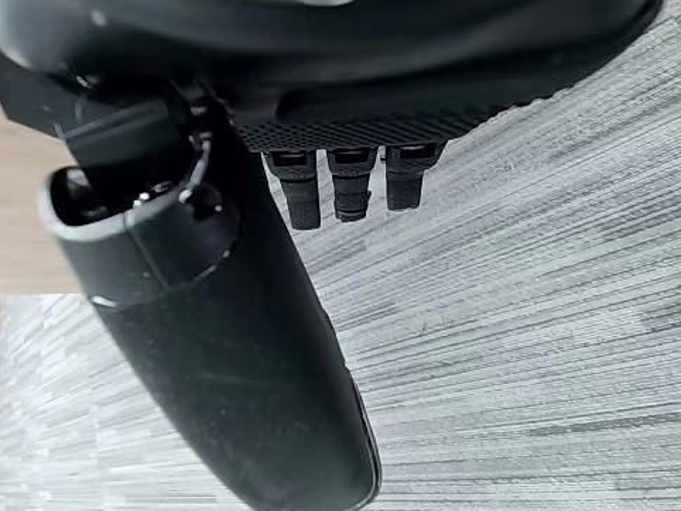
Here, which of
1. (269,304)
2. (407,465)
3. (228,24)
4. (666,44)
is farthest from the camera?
(407,465)

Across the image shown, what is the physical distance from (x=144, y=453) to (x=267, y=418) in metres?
1.48

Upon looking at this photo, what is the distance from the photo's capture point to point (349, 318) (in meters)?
0.82

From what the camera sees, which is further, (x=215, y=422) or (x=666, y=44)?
(x=666, y=44)

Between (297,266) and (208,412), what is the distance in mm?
27

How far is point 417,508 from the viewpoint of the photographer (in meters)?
0.73

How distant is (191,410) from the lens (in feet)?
0.22

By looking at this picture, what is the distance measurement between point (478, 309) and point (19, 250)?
84.6cm

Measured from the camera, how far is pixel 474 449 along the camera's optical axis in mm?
674

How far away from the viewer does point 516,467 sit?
0.64 metres

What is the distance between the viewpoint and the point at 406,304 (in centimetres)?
74.7

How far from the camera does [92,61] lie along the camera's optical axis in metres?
0.05

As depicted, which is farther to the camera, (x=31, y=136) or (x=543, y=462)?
(x=31, y=136)

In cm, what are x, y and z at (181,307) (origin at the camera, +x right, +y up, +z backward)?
(-2.2, -0.7, -5.8)

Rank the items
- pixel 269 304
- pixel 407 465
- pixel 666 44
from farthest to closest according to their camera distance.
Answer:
pixel 407 465 → pixel 666 44 → pixel 269 304

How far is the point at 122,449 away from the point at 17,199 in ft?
3.17

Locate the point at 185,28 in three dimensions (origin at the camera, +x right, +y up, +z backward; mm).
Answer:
(-16, 24, -44)

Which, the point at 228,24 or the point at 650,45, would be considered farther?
the point at 650,45

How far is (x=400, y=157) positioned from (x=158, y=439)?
137.4 centimetres

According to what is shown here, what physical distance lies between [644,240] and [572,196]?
0.10 meters

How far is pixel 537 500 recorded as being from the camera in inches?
24.43

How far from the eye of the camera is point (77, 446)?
162.9 cm

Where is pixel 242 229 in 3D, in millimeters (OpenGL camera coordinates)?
(-14, 4, -59)
